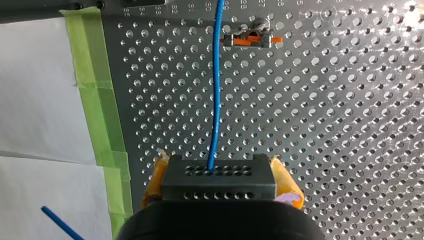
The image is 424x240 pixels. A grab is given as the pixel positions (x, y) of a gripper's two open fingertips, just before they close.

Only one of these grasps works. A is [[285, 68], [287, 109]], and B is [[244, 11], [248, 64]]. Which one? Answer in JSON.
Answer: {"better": "B", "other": "misses"}

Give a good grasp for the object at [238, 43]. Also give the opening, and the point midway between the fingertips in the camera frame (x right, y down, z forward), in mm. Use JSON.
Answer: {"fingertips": [[254, 14], [254, 59]], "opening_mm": 31, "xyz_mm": [29, -64, 214]}

